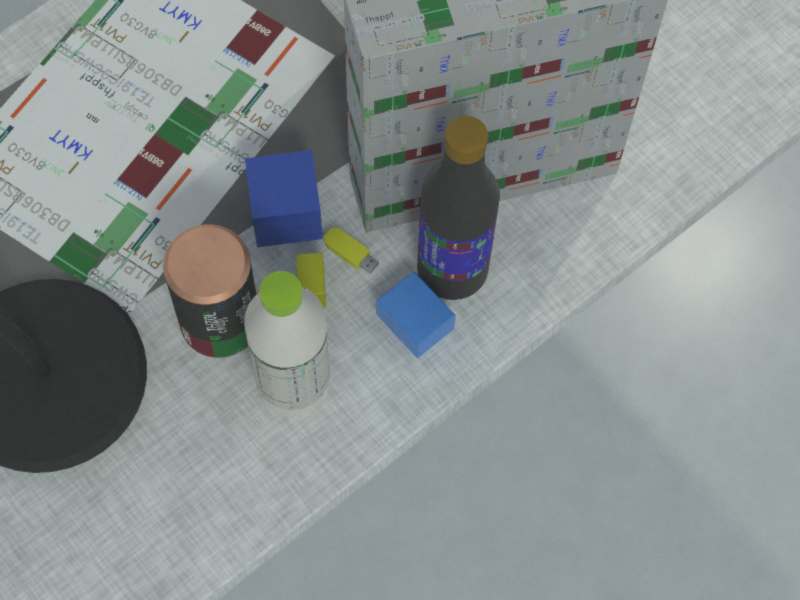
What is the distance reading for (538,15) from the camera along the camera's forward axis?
113.8 cm

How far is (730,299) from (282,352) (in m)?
0.983

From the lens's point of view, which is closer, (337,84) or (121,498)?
(121,498)

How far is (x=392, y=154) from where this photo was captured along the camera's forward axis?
126.3cm

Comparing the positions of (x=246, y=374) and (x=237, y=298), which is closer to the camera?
(x=237, y=298)

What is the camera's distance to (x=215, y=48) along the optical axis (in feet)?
4.749

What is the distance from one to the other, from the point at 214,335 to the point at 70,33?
0.344 meters

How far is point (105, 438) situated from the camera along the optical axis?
4.231ft

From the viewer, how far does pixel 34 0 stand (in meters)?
2.196

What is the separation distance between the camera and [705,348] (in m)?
2.014

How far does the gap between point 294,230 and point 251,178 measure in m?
0.057

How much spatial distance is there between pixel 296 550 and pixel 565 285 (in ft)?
2.216

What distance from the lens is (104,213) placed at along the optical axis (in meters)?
1.383

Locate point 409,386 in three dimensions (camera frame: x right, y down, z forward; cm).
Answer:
(0.8, 7.0, 132.8)

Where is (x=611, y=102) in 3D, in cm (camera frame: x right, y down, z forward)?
(16.5, -15.4, 128.0)

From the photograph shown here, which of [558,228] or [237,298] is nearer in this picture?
[237,298]

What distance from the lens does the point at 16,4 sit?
219.3 centimetres
